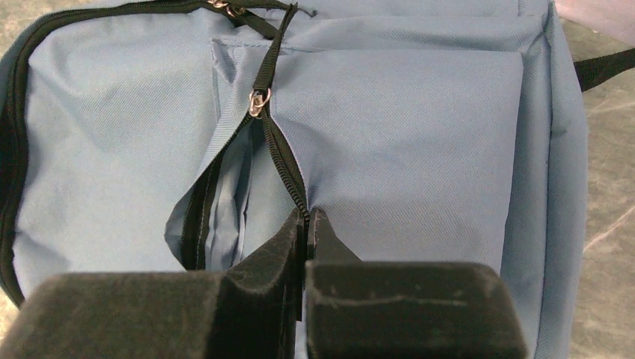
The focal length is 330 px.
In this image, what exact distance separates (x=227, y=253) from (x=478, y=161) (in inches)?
6.59

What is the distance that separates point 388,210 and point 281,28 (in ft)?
0.404

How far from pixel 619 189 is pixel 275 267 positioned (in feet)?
0.983

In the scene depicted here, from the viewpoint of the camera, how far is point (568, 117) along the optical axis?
18.0 centimetres

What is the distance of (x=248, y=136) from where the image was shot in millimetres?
221

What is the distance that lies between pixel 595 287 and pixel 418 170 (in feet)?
0.682

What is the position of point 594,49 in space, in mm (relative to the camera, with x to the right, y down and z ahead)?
(223, -106, 265)

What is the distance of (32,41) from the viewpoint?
232 millimetres

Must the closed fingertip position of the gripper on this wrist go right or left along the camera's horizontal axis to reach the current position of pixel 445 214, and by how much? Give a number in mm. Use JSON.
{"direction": "right", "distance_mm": 67}

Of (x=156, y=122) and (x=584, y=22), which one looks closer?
(x=156, y=122)

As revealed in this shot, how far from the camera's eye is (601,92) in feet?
0.857

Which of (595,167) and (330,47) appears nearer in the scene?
(330,47)

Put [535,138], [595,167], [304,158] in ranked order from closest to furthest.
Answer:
[304,158]
[535,138]
[595,167]

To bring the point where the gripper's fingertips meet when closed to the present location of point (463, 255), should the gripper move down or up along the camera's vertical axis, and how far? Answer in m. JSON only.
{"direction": "down", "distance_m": 0.021}

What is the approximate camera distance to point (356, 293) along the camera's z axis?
0.033 metres

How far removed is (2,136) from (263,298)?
314mm

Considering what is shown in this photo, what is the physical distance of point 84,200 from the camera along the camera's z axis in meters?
0.254

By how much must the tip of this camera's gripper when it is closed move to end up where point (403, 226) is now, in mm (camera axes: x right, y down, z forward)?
(45, 6, 12)

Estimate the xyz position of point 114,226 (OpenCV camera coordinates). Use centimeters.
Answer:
(-16.1, 3.8, 24.9)

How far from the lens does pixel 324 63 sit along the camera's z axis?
17.9cm

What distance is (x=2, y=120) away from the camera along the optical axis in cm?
24.3

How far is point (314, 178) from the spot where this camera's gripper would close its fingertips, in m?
0.022

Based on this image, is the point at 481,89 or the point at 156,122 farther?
the point at 156,122

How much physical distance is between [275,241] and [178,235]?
12.3 centimetres

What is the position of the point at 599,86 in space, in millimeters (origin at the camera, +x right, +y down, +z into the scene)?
(225, -75, 262)

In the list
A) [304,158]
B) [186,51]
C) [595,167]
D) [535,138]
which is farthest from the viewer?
[595,167]

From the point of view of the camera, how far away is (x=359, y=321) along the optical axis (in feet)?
0.101
